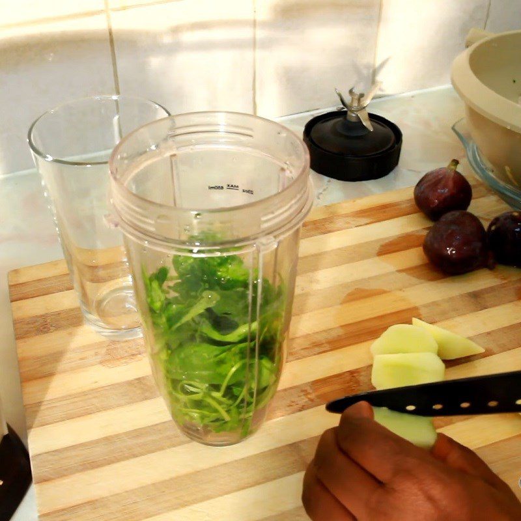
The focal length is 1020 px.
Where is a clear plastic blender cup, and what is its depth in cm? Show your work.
Position in the image: (213, 260)
Edge pixels: (208, 112), (221, 443)
Span in the image = √((221 - 208)² + (443 - 112)²) = 331 px
Physical span ≈ 18.3 cm
Distance = focal length · physical span / span in the image = 1020 · 18.3 / 331 = 56.4 cm
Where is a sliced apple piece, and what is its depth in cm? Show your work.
Position in the image: (449, 342)
Edge pixels: (412, 322), (478, 353)
Span in the image = √((478 - 412)² + (353 - 322)²) = 73 px
Physical span ≈ 4.7 cm
Distance = focal length · physical span / span in the image = 1020 · 4.7 / 73 = 65.7 cm
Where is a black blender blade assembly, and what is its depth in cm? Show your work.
Position in the image: (353, 140)
Edge pixels: (303, 137), (401, 144)
Span in the image = √((401 - 303)² + (144 - 137)²) = 98 px
Physical span ≈ 8.0 cm
Distance = focal length · physical span / span in the image = 1020 · 8.0 / 98 = 83.3 cm
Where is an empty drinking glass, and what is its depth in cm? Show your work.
Position in the image: (86, 201)
Edge pixels: (81, 99), (104, 334)
Span in the image = √((104 - 81)² + (334 - 99)²) = 236 px
Physical span ≈ 15.0 cm
Distance = focal length · physical span / span in the image = 1020 · 15.0 / 236 = 64.8 cm
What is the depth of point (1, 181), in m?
0.829
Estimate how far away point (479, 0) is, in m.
0.937
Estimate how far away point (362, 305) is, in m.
0.701
